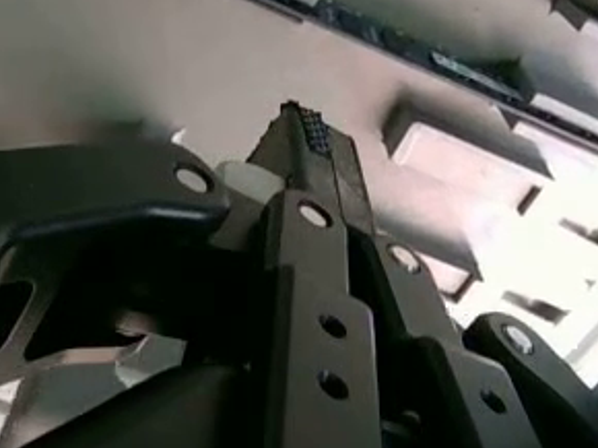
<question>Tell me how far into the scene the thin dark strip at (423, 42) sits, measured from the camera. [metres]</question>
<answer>About 0.269 m</answer>
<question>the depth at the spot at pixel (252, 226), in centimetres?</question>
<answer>About 12.6 cm</answer>
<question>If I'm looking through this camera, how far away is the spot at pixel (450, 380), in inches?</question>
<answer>About 3.9 in</answer>
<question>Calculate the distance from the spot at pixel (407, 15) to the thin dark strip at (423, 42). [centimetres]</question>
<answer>About 1.1 cm</answer>
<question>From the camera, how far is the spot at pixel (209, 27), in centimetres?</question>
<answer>About 26.4 cm</answer>
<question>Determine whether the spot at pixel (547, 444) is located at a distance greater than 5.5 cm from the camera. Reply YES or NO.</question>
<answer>YES</answer>
